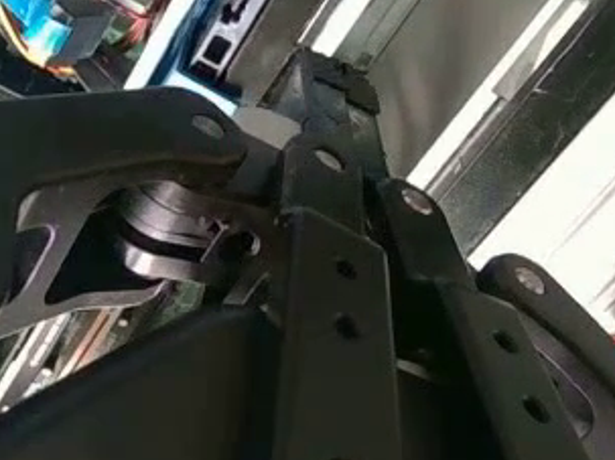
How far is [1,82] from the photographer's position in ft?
1.093

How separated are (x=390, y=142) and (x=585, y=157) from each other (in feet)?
0.495

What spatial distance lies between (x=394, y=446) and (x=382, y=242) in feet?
0.162

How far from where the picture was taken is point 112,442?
0.222 ft

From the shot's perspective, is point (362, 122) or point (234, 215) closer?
point (234, 215)

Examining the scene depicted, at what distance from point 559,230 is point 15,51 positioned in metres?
0.294

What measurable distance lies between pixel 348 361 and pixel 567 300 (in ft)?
0.176

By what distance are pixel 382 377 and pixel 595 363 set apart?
0.043 meters

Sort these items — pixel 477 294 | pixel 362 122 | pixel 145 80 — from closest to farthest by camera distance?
pixel 477 294 → pixel 362 122 → pixel 145 80

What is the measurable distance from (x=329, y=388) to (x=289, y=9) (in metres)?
0.151

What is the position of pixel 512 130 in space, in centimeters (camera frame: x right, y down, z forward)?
(5.2, -2.6, 20.8)

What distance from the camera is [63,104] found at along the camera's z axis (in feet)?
0.320

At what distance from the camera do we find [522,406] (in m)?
0.087

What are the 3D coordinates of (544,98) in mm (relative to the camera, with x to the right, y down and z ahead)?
(59, -33, 202)

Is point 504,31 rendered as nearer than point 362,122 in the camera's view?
No

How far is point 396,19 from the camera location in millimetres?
365

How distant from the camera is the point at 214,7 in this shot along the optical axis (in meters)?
0.216

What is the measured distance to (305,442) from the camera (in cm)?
6.8

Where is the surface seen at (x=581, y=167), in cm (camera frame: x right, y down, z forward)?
(14.1, -3.3, 42.2)

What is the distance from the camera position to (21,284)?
9.3cm

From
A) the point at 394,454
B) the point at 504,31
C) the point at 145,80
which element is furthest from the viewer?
the point at 504,31

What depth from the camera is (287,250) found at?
9.3cm

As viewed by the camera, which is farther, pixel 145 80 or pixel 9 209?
pixel 145 80
